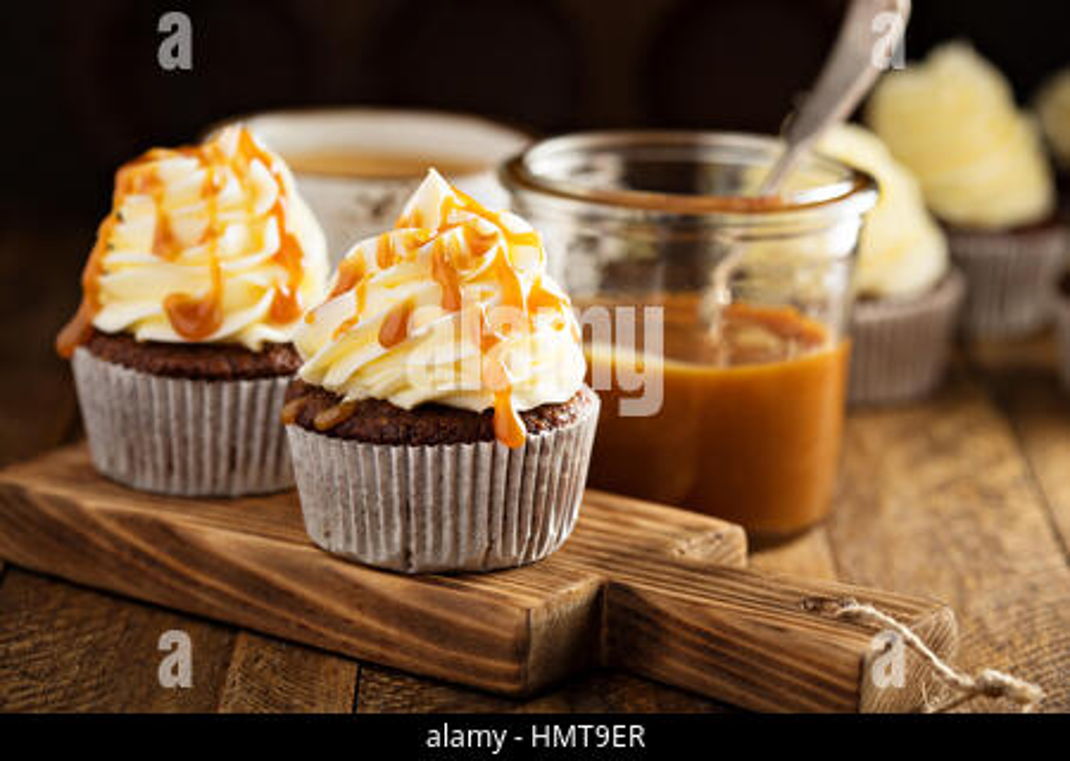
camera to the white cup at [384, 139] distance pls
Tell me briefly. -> Looks like 76.3 centimetres.
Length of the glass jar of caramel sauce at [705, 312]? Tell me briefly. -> Looks like 11.0 centimetres.
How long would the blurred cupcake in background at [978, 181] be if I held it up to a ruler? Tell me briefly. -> close to 9.8 centimetres
